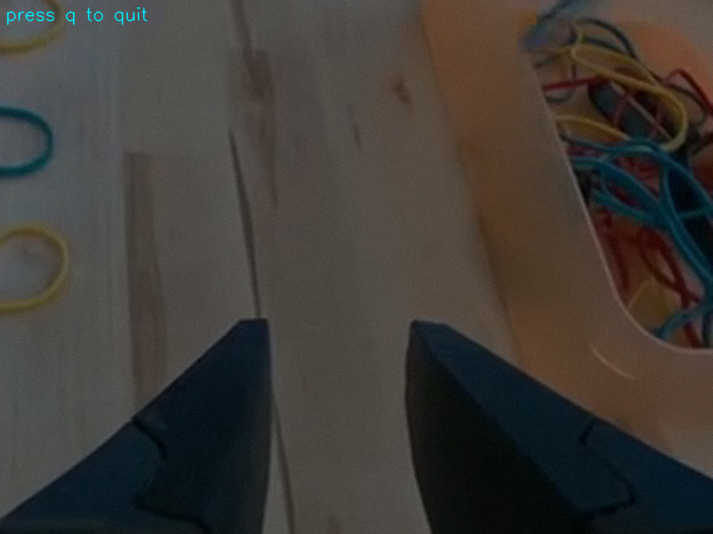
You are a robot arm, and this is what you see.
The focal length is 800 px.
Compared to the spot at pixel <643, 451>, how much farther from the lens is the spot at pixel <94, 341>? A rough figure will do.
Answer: 7 inches
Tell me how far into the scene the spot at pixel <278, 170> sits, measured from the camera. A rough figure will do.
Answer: 13 inches
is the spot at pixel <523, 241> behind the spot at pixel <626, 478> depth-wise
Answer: Yes
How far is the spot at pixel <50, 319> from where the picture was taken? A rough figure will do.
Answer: 10 inches
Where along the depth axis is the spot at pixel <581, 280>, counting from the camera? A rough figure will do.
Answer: 10 inches
